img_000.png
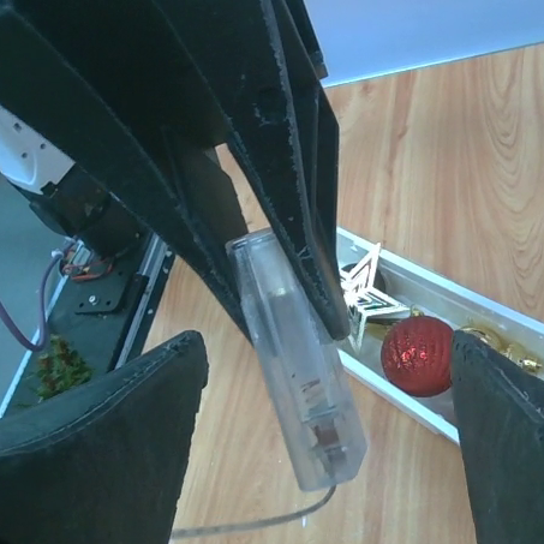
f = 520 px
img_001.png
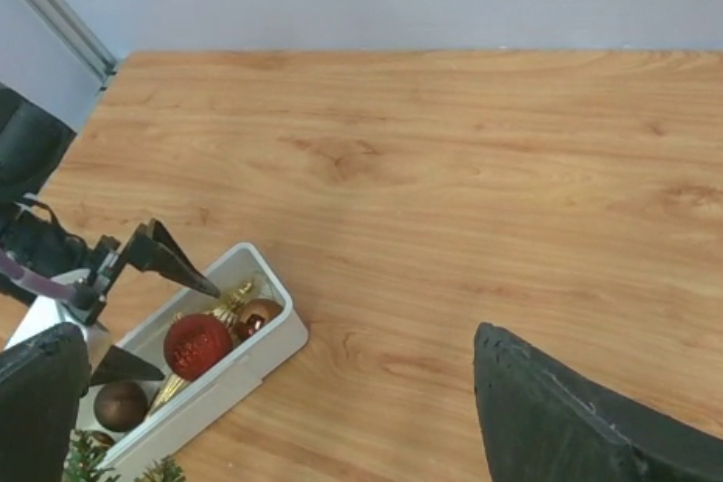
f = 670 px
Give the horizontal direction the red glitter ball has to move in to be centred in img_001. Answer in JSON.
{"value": "right"}
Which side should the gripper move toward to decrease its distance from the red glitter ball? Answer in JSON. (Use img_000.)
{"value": "right"}
